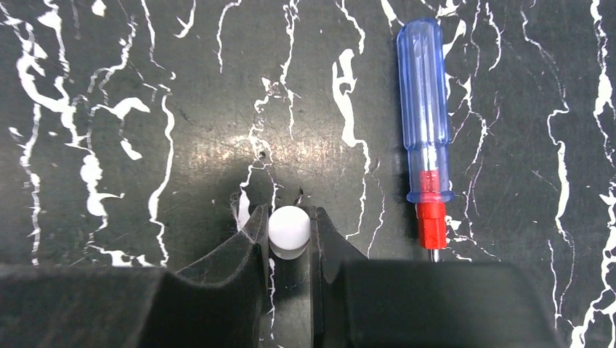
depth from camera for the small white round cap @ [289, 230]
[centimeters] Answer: The small white round cap @ [289, 230] sits about 13 cm away.
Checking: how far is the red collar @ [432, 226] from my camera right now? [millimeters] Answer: It's about 162 mm away.
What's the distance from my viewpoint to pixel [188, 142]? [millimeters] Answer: Roughly 154 mm.
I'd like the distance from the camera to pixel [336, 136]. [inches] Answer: It's about 7 in away.
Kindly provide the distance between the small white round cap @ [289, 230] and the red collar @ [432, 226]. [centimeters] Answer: Best guess: 8 cm.
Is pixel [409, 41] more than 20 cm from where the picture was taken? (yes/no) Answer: no
